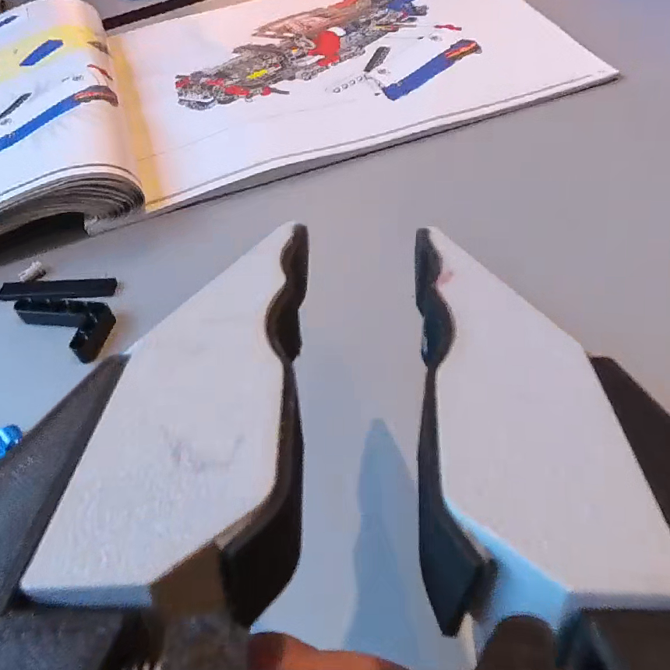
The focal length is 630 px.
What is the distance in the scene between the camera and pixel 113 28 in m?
0.419

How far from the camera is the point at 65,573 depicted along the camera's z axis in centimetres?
6.8

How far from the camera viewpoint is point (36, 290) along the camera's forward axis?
25.9cm

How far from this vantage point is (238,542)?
0.070 m

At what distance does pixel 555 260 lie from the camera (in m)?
0.237

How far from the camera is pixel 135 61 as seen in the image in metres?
0.369

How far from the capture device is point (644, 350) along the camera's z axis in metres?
0.207

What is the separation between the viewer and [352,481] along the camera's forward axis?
19.3 centimetres
